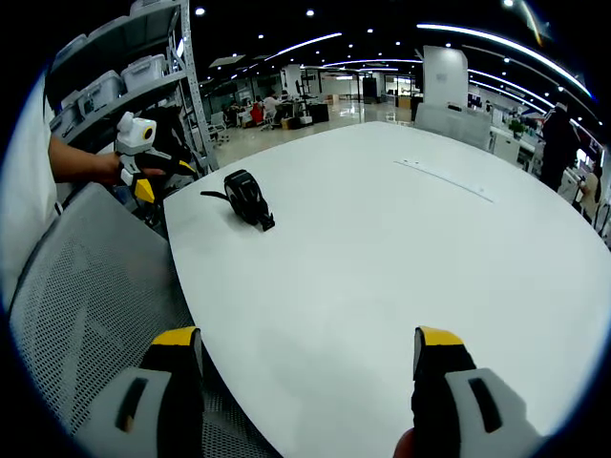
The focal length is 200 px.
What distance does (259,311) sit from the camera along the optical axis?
8.46 inches

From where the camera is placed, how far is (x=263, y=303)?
0.22 m

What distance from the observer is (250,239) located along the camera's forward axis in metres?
0.31

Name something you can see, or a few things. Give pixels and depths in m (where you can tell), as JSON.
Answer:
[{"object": "mesh chair seat", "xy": [86, 286]}, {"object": "tape measure", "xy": [246, 197], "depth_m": 0.311}]

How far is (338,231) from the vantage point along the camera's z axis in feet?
1.00

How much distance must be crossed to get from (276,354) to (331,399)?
0.07m

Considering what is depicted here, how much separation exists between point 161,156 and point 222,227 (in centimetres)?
21.1

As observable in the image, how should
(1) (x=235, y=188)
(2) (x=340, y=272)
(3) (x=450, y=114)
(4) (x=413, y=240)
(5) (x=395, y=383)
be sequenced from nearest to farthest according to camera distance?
1. (5) (x=395, y=383)
2. (2) (x=340, y=272)
3. (4) (x=413, y=240)
4. (1) (x=235, y=188)
5. (3) (x=450, y=114)

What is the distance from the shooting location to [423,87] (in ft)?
12.30

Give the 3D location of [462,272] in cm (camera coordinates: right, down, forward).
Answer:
(20.7, 5.0, 21.3)

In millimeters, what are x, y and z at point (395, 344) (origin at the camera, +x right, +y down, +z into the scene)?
(85, 108, 167)

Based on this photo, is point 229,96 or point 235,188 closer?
point 235,188

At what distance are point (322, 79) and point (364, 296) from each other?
6709mm

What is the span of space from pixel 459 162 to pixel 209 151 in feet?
3.77

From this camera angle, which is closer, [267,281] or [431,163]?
[267,281]

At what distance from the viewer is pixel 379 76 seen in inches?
181.57

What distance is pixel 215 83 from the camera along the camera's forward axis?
13.976 ft

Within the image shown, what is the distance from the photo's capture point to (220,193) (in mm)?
460
